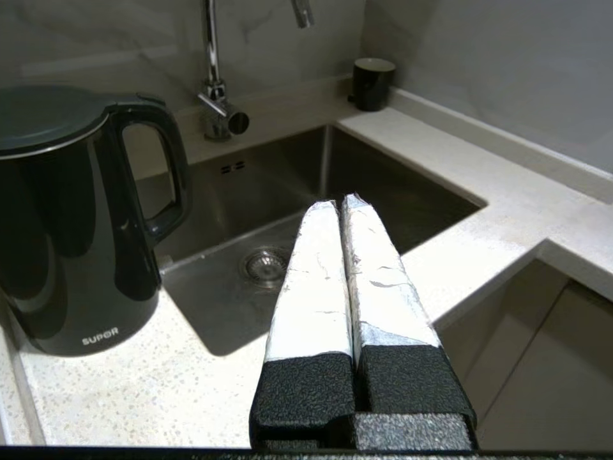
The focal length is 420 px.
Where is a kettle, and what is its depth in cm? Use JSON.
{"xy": [18, 145], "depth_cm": 28.6}
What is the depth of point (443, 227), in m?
0.727
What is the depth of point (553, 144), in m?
0.702
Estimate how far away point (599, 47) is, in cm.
59.9
